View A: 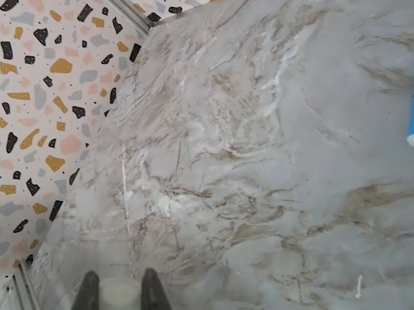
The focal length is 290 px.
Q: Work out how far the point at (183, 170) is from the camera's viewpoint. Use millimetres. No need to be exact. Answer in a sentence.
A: The depth at the point at (183, 170) is 486mm.
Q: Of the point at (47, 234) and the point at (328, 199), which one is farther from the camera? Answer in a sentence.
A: Of the point at (328, 199) and the point at (47, 234), the one sitting further away is the point at (47, 234).
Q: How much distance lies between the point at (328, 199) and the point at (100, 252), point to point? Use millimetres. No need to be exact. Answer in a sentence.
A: A straight line from the point at (328, 199) to the point at (100, 252) would be 379mm long.
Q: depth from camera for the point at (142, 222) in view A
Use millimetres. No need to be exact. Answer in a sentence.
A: The z-distance from the camera to the point at (142, 222) in view A is 493mm.
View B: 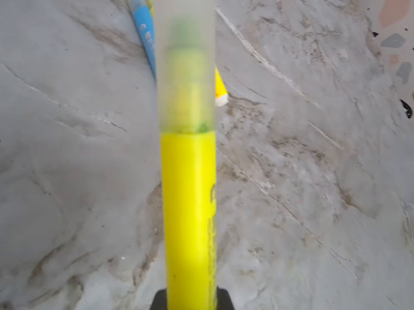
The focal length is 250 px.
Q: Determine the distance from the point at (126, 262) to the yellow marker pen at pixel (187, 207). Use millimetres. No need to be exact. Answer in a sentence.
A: The vector from the point at (126, 262) to the yellow marker pen at pixel (187, 207) has a length of 123mm.
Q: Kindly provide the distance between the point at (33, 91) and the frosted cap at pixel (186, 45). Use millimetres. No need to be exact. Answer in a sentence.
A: The point at (33, 91) and the frosted cap at pixel (186, 45) are 151mm apart.
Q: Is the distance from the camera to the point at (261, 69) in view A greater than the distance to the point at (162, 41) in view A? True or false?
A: false
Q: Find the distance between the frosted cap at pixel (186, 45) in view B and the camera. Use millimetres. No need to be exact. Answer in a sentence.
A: The depth of the frosted cap at pixel (186, 45) in view B is 61mm.
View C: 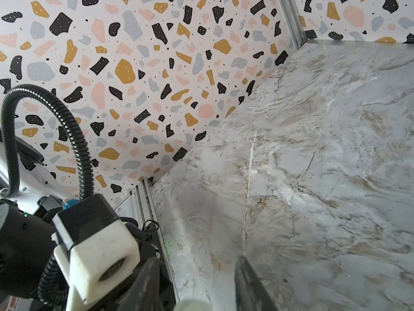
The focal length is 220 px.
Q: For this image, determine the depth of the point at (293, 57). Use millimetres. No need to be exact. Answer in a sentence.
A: The camera is separated from the point at (293, 57) by 737mm.
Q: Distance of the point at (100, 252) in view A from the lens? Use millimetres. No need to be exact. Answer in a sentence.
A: From where the picture was taken, the point at (100, 252) in view A is about 525mm away.
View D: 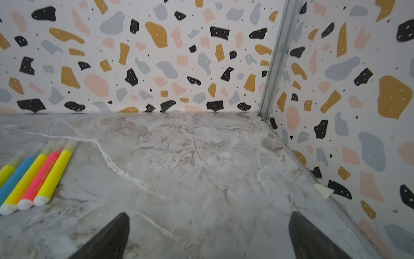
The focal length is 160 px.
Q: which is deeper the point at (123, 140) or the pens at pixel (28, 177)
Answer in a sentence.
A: Of the point at (123, 140) and the pens at pixel (28, 177), the one with the larger depth is the point at (123, 140).
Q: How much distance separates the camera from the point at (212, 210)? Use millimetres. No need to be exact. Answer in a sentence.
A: The picture puts the point at (212, 210) at a depth of 240mm.
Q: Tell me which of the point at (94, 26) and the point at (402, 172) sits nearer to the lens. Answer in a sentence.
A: Of the point at (402, 172) and the point at (94, 26), the one nearer the lens is the point at (402, 172).
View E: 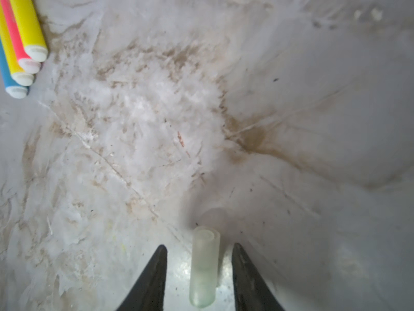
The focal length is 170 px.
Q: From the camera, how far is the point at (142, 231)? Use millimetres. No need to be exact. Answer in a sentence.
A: From where the picture was taken, the point at (142, 231) is about 124mm away.
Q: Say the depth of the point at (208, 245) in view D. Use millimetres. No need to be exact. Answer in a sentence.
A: From the lens, the point at (208, 245) in view D is about 202mm away.
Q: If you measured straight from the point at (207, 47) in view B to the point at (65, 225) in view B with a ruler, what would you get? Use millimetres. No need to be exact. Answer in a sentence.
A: The distance separating the point at (207, 47) in view B and the point at (65, 225) in view B is roughly 139mm.
